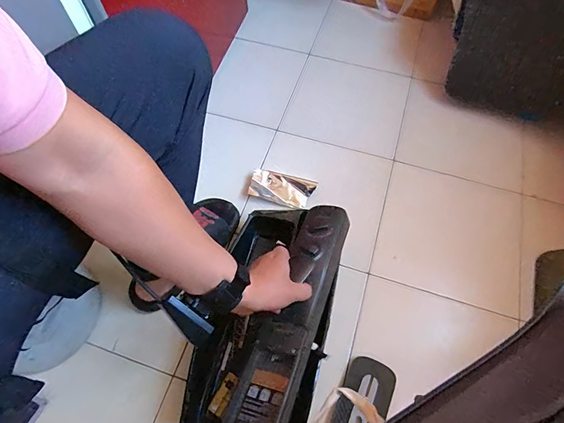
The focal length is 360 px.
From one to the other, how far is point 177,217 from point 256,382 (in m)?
0.264

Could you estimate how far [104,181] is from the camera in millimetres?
306

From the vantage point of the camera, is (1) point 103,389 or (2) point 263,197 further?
(2) point 263,197

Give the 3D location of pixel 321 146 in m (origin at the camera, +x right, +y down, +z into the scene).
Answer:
(0.101, -0.165, 0.909)

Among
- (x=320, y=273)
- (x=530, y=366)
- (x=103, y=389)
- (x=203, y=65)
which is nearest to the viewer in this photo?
(x=530, y=366)

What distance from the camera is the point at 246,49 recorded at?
41.62 inches

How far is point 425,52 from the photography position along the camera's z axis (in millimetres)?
1023

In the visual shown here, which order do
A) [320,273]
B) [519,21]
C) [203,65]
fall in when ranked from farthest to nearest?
[519,21] > [320,273] > [203,65]

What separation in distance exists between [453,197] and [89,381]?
2.752ft

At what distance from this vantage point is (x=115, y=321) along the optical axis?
68.9cm

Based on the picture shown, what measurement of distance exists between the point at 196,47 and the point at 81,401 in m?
0.621

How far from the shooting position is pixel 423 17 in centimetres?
101.6

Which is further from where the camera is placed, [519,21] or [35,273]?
[519,21]

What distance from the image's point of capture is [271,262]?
0.494 meters

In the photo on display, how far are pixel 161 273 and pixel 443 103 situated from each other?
35.77 inches

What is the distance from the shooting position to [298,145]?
3.036 ft

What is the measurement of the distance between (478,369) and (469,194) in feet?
2.317

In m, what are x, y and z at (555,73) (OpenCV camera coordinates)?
(0.702, -0.353, 0.916)

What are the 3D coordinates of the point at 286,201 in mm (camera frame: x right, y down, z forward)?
(11, -24, 807)

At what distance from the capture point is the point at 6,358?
0.358 m

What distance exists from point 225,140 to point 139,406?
2.097 feet

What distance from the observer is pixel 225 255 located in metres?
0.419
